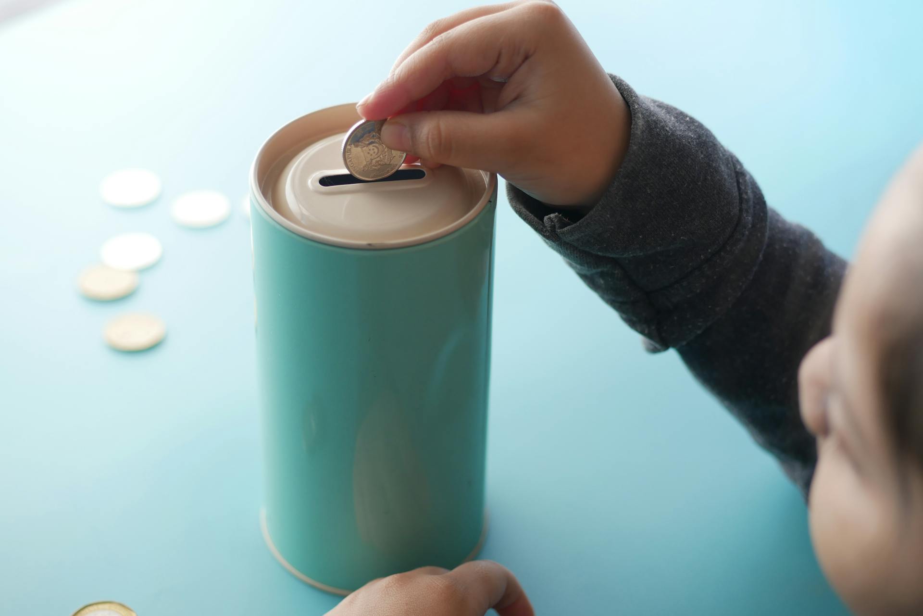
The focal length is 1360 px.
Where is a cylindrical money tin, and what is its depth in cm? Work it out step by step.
Position in the image: (368, 356)
Endpoints: (350, 104), (380, 573)
Size in the image = √((380 - 350)² + (573 - 104)²) = 470 px
Physical size ≈ 19.6 cm
Distance from the camera = focal length × physical size / size in the image = 1360 × 19.6 / 470 = 56.7 cm
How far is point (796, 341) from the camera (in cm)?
65.4
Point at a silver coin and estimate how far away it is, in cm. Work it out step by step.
Position in the image: (369, 151)
Endpoints: (350, 128), (388, 175)
Size in the image = √((388 - 350)² + (175 - 128)²) = 60 px
Physical size ≈ 2.4 cm
Distance from the camera = focal length × physical size / size in the image = 1360 × 2.4 / 60 = 54.4 cm
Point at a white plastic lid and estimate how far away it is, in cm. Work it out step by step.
Position in the image: (358, 201)
Endpoints: (256, 172), (478, 212)
Size in the image = √((478 - 256)² + (212 - 172)²) = 226 px
Physical size ≈ 9.1 cm
Distance from the camera = focal length × physical size / size in the image = 1360 × 9.1 / 226 = 54.8 cm
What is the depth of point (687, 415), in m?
0.748
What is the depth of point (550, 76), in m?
0.552
